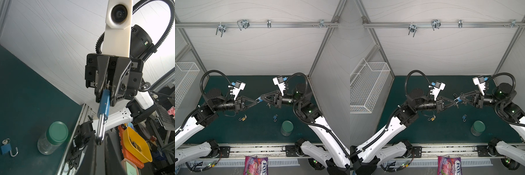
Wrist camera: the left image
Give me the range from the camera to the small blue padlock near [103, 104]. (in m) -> 0.098 meters.
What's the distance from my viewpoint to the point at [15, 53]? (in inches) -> 29.9 inches.
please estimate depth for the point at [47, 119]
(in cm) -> 54.6 centimeters.
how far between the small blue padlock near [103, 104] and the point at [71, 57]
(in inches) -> 24.9 inches.
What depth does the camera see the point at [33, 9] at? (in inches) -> 24.2 inches.
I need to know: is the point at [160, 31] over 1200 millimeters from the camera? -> No.
